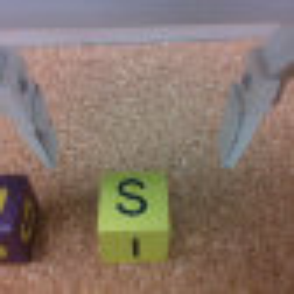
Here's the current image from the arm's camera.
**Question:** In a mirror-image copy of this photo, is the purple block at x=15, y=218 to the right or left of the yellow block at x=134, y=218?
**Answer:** right

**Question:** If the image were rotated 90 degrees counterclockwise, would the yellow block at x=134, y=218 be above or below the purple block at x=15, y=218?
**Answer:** above

